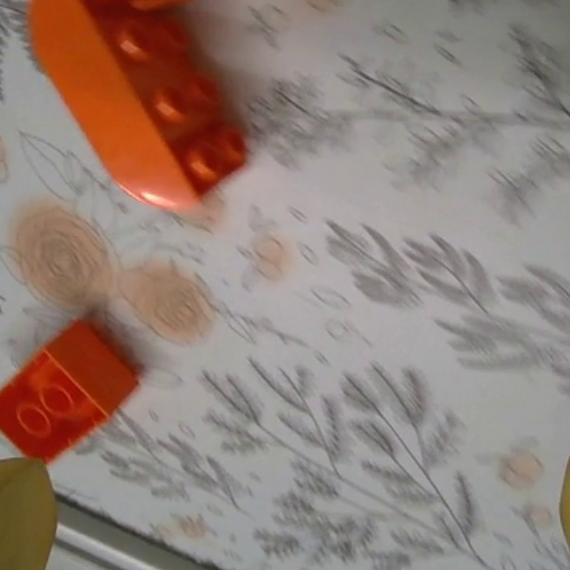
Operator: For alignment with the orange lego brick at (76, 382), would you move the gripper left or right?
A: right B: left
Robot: B
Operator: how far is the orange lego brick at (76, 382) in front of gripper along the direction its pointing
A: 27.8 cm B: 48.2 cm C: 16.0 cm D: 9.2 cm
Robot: D
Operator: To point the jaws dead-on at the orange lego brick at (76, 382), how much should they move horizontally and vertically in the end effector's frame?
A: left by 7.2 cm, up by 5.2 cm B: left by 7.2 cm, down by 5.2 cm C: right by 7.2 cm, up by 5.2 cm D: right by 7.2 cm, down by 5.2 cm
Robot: B
